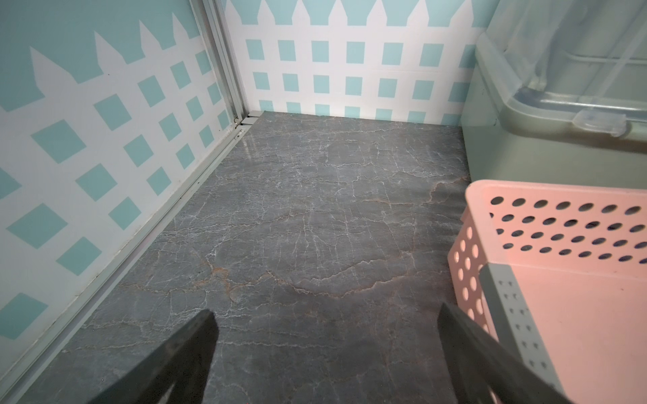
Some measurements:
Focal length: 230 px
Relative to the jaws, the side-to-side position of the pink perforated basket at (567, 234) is 7 in to the right.
